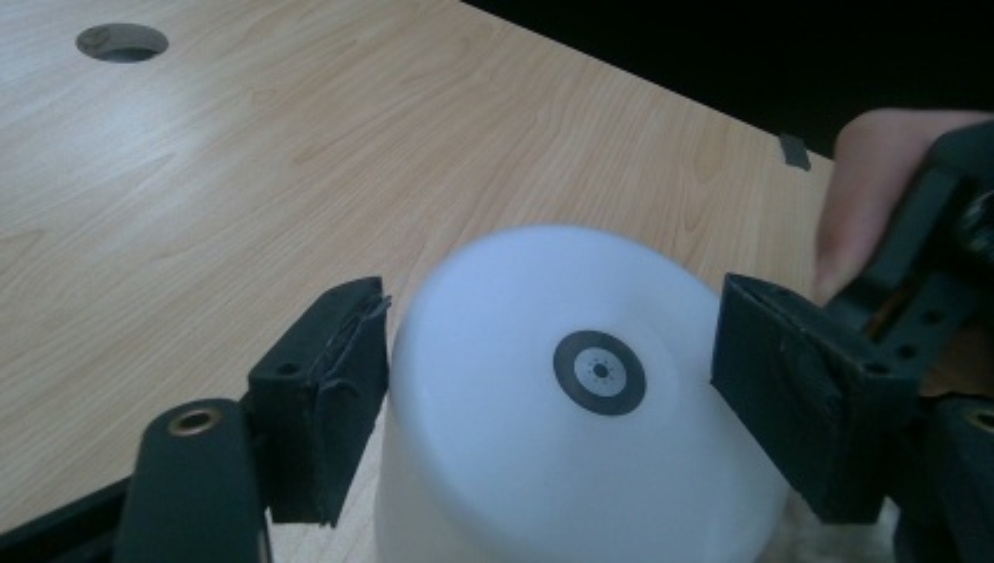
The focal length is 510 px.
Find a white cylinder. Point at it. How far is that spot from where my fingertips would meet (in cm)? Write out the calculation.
Where the fingertips would meet: pixel (540, 315), depth ≈ 11.4 cm
White cylinder: pixel (570, 451), depth ≈ 8.1 cm
Ahead = object depth − fingertip depth = 8.1 − 11.4 = -3.3 cm
Right of the fingertips ≈ 0.2 cm
Down from the fingertips ≈ 2.0 cm
Distance = √(ahead² + right² + down²) = √((-3.3)² + 0.2² + 2.0²) = 3.9 cm
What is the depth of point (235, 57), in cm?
34.3
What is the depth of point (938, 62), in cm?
43.4
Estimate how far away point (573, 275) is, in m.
0.109
